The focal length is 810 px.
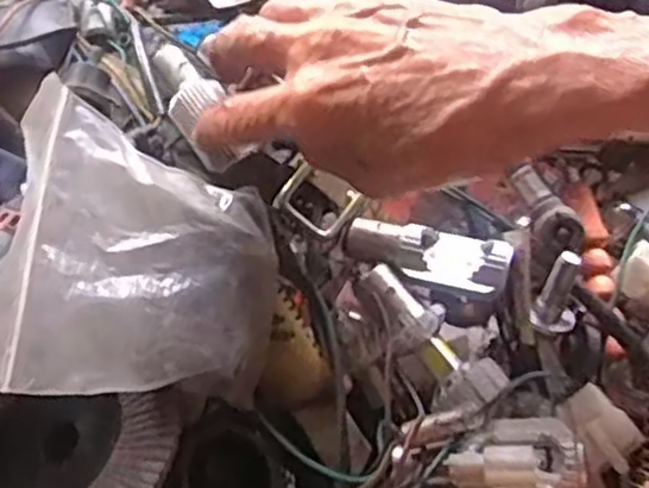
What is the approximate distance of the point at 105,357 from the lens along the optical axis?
0.877ft

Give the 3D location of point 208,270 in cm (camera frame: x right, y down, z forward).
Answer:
(-4.2, 1.0, 29.4)

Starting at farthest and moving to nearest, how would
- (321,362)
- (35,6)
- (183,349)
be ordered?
1. (35,6)
2. (321,362)
3. (183,349)

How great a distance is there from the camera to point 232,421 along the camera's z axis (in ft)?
1.059

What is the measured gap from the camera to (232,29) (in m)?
0.320

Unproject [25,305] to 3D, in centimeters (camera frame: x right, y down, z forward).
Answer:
(-9.1, 1.9, 24.5)

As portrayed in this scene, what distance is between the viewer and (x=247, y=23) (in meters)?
0.320

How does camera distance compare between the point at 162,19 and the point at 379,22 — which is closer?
the point at 379,22

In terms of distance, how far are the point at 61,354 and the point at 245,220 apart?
9.2 cm

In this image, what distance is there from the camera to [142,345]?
0.910 ft

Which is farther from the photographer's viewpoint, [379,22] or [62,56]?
[62,56]

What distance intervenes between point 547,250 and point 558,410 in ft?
0.217

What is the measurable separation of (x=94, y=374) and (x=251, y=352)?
71 mm

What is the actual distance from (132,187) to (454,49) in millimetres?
121

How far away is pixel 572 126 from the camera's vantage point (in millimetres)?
273

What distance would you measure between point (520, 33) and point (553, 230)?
102mm

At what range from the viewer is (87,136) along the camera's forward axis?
10.66 inches

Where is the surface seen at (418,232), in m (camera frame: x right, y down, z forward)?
(0.041, -0.005, 0.351)

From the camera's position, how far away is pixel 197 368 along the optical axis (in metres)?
0.298

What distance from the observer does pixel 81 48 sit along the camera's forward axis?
1.269 feet

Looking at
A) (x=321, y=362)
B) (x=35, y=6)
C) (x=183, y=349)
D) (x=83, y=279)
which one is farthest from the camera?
(x=35, y=6)

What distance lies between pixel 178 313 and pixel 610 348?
0.181 meters
